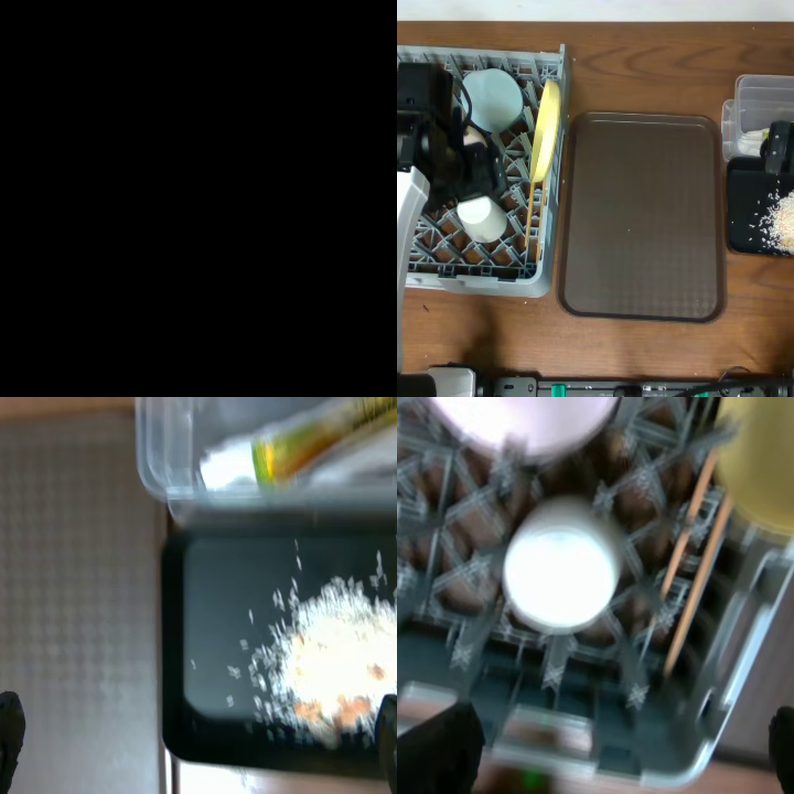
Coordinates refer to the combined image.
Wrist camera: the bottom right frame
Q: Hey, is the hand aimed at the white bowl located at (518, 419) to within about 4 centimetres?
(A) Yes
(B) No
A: B
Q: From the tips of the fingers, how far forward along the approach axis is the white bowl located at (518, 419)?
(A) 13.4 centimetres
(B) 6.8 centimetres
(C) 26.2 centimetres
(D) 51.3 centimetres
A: A
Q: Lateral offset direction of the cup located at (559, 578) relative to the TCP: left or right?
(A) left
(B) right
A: A
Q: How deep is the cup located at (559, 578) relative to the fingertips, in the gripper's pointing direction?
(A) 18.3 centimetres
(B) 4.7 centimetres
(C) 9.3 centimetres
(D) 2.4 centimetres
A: C
